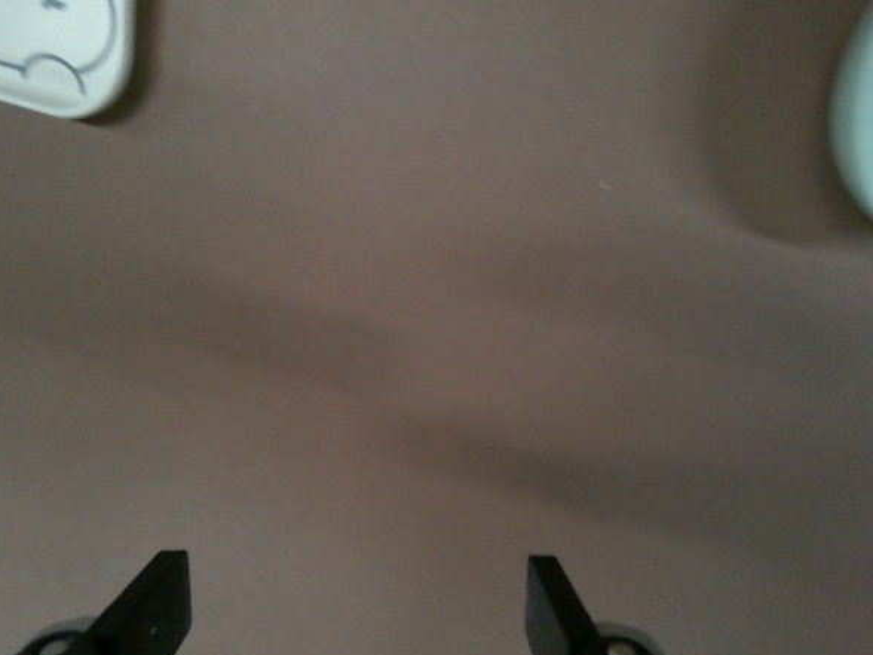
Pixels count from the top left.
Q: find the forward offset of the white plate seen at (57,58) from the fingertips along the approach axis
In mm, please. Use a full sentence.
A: In the gripper's forward direction, the gap from the tips to the white plate seen at (57,58) measures 116mm.
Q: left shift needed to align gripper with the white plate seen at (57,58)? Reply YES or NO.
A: YES
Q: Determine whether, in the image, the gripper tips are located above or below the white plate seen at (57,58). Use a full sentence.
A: In the image, the gripper tips are below the white plate seen at (57,58).
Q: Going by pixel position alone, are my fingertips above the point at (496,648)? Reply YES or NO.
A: YES.
